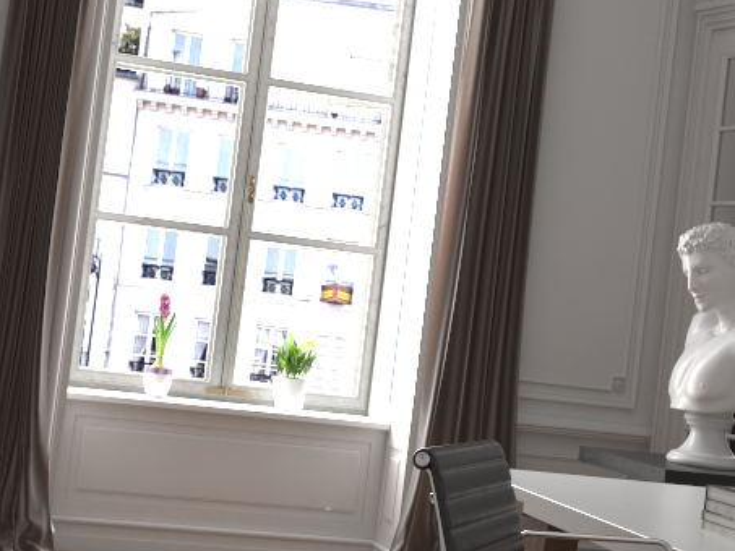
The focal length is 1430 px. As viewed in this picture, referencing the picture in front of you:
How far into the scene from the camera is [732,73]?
6327 mm

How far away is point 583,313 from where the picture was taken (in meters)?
6.48

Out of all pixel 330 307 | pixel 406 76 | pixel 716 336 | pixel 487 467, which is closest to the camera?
pixel 487 467

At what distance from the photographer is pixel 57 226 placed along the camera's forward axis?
576 centimetres

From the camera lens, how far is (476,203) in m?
6.20

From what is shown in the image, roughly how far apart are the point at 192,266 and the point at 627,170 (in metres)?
3.87

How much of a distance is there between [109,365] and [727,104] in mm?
4717

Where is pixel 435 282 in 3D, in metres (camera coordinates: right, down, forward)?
(0.29, 0.03, 6.19)

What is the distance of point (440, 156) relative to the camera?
6322 mm

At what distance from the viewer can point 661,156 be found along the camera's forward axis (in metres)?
6.56

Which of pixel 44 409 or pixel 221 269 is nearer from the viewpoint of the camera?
pixel 44 409

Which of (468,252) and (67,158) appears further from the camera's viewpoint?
(468,252)

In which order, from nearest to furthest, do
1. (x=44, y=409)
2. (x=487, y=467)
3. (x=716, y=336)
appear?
(x=487, y=467)
(x=716, y=336)
(x=44, y=409)

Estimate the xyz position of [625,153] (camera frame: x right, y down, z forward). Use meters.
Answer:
(1.18, -0.56, 6.54)

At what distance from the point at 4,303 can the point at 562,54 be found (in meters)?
2.68

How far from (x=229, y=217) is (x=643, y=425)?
2141mm

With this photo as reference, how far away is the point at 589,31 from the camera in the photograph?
6490 mm

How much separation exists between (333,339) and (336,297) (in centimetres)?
29

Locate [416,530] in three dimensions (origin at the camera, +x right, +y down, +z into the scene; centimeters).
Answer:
(21, 109, 613)

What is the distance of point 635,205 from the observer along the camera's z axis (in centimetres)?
655

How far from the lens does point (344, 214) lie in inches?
384

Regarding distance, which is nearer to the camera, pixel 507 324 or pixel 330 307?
pixel 507 324

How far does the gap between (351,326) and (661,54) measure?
12.3 ft
